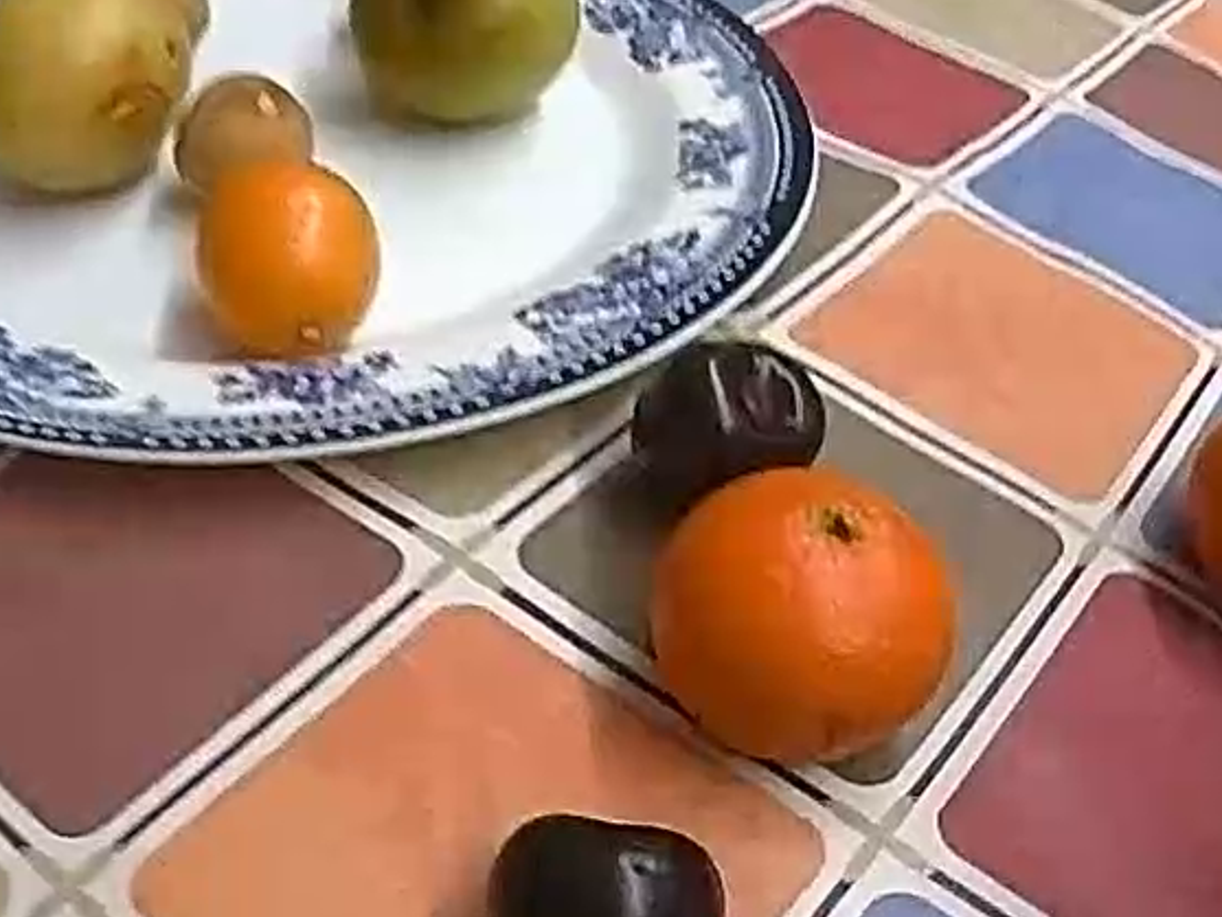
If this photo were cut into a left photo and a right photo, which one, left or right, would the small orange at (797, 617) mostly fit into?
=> Right
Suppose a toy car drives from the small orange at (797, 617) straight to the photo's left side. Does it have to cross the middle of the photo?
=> Yes
